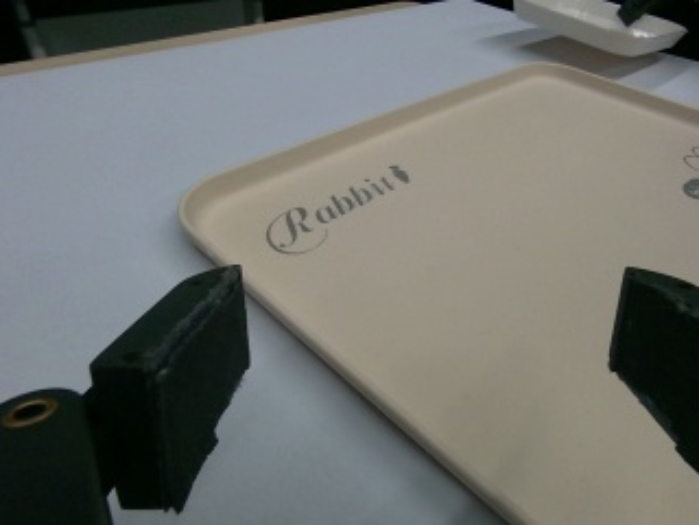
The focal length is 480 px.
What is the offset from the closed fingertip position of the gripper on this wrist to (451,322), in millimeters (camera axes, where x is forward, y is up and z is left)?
(86, -18, -24)

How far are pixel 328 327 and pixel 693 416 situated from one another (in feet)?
0.45

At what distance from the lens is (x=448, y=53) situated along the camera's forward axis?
48.0cm

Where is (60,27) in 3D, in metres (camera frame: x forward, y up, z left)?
(1.467, 0.693, 0.850)

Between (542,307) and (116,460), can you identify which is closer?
(116,460)

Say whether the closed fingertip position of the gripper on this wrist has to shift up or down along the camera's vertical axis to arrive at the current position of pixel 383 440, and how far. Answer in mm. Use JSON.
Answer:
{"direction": "down", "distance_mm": 53}

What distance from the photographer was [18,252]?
22.8 cm

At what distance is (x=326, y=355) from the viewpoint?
0.579ft

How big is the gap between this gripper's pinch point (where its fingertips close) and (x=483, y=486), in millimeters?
69

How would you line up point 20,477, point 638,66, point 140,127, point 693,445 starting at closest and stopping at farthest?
point 20,477 → point 693,445 → point 140,127 → point 638,66

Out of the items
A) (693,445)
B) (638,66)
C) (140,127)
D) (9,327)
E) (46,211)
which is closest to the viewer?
(693,445)

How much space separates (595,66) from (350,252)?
401 millimetres

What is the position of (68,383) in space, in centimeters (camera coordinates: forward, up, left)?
(17.6, -4.3, 9.9)

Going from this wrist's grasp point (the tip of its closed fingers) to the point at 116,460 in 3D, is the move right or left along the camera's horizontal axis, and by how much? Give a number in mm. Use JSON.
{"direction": "left", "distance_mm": 51}

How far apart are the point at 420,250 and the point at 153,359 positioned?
17.9cm

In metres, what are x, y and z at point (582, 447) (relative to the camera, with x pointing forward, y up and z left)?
(0.156, -0.064, -0.080)

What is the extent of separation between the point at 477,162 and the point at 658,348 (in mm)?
233

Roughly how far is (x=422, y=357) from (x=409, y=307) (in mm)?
27

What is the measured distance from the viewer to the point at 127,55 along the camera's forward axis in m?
0.42

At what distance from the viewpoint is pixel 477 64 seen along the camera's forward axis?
1.505 ft

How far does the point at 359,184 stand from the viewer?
27.4 centimetres

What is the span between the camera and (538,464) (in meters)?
0.15

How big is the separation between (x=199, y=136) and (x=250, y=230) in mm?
115

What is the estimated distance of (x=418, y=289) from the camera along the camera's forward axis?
0.21m

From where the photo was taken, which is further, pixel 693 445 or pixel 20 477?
pixel 693 445

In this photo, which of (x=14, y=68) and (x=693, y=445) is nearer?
(x=693, y=445)

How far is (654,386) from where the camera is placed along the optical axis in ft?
0.28
